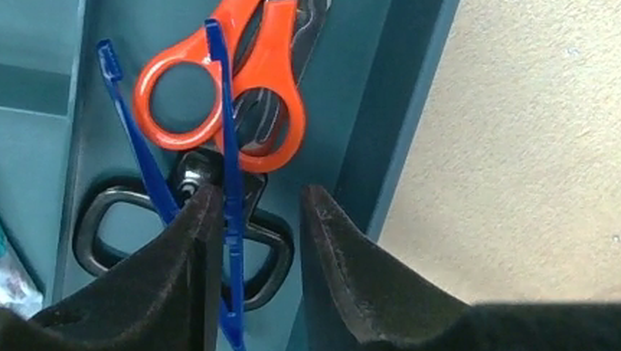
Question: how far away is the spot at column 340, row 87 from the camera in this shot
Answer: 6.6in

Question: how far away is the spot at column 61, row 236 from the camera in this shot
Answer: 6.7in

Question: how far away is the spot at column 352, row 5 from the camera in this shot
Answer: 6.2in

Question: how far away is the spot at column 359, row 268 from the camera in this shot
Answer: 3.7in

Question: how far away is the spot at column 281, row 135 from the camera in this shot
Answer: 6.4in

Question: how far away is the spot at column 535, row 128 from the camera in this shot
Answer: 7.4in

